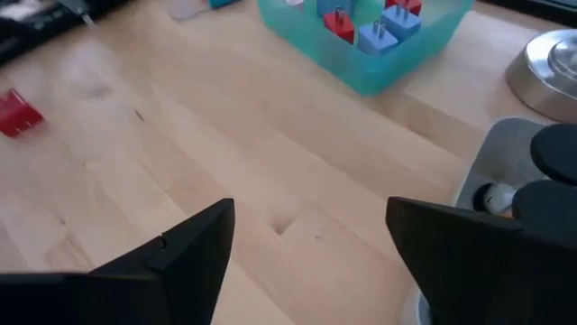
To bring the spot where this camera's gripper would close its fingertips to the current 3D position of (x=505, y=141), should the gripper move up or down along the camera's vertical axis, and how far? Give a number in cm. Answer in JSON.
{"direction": "up", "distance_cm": 3.6}

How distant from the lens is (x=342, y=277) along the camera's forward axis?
260mm

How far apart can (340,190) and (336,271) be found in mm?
82

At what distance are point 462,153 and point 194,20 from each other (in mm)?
460

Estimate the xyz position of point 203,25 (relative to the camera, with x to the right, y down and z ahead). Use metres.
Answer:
(-0.141, -0.227, 0.488)

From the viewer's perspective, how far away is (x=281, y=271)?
0.267m

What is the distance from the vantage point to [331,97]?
375mm

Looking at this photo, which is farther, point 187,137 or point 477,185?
point 187,137

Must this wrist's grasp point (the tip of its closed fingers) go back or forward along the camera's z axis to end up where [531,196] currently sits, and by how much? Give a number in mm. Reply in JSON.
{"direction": "forward", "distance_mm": 70}

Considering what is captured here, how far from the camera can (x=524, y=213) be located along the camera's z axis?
6.83 inches

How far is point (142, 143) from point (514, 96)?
0.457m

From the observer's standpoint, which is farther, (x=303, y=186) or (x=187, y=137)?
(x=187, y=137)

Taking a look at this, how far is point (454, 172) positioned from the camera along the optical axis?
11.96 inches

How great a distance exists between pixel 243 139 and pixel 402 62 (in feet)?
0.692

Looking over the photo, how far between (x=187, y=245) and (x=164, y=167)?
29.8 cm

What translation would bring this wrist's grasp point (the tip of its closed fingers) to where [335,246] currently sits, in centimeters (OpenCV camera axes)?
(3.5, 6.1, 16.6)

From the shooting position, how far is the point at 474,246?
0.212 ft

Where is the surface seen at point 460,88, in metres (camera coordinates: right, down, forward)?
(0.216, -0.091, 0.364)

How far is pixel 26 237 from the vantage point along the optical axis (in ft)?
1.017

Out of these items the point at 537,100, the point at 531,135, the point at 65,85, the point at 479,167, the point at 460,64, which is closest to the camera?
the point at 531,135

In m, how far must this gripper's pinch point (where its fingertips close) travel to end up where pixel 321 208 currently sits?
0.191

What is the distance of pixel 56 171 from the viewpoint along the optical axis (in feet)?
1.160

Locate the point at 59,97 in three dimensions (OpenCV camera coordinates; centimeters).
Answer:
(-33.6, -9.5, 42.7)

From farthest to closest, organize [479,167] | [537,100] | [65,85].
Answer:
[65,85], [537,100], [479,167]

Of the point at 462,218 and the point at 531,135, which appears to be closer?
the point at 462,218

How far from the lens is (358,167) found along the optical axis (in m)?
0.318

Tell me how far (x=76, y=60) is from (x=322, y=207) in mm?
467
